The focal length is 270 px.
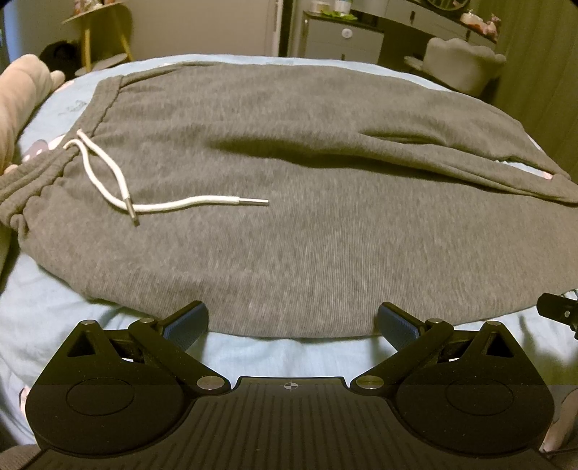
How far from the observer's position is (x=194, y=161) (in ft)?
0.748

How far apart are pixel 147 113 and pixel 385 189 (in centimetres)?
27.5

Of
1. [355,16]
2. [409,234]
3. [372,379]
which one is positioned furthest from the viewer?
[355,16]

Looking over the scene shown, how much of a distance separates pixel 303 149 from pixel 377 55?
136.9 centimetres

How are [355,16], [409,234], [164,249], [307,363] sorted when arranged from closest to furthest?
[307,363] → [164,249] → [409,234] → [355,16]

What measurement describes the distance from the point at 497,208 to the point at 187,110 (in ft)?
1.206

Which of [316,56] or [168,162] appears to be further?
[316,56]

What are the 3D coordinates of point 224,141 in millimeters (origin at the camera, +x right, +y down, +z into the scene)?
(-60, -91, 234)

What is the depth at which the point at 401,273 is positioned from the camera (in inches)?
7.18

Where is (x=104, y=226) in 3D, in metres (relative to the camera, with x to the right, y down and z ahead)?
(-0.146, -0.011, 0.178)

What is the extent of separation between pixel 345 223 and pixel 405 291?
68mm

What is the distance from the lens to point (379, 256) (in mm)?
189

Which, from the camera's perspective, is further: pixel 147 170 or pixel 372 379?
pixel 147 170

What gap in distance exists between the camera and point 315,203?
0.696ft

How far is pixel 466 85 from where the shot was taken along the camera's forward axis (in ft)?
3.367

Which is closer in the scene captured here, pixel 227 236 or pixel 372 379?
pixel 372 379

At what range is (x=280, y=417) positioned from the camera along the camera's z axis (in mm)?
50

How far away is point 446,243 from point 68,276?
0.299 meters

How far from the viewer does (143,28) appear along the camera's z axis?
47.08 inches

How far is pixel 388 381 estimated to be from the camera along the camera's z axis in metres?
0.062

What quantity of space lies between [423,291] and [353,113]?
173mm

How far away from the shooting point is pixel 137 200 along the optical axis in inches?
7.80

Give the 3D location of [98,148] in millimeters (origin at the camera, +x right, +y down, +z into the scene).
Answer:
(-201, -97, 223)
